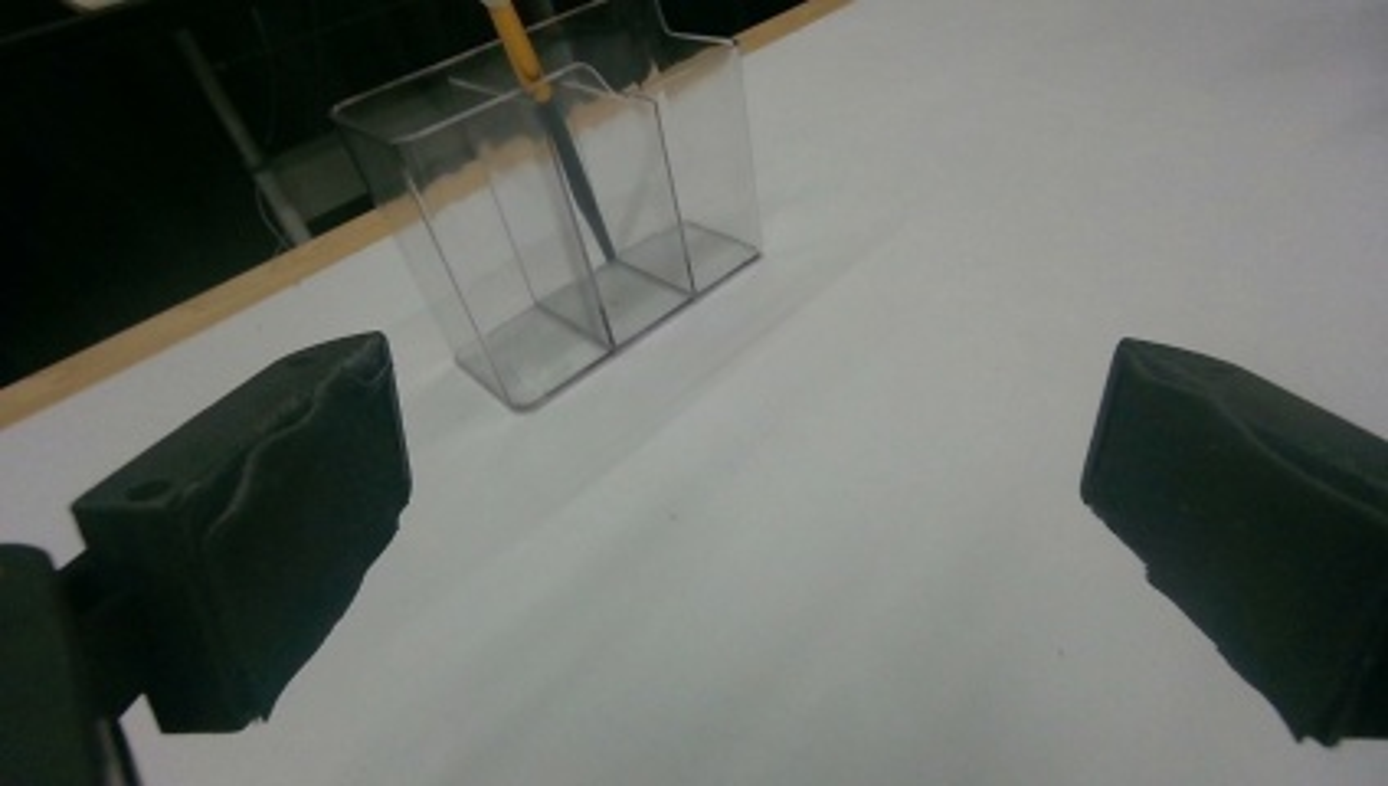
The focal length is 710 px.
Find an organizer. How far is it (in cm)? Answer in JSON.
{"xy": [551, 270], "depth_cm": 23.3}
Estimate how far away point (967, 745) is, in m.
0.145
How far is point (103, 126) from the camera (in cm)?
122.3
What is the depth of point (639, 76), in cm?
27.9
